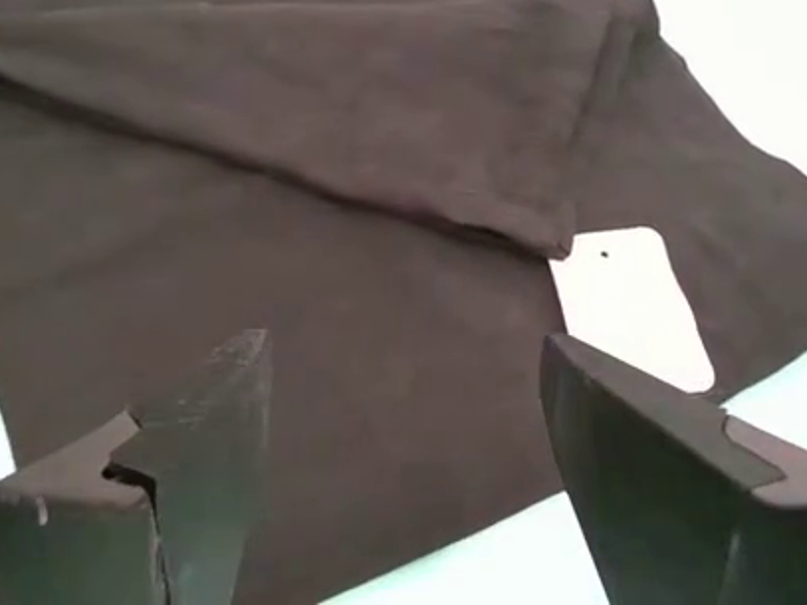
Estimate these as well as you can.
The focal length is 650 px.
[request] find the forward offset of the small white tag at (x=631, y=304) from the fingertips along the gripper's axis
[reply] 7.6 cm from the fingertips.
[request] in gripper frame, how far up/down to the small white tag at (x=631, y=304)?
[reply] It's 2.5 cm down in the gripper's frame.
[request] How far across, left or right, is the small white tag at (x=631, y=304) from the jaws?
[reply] 7.5 cm right, approximately.
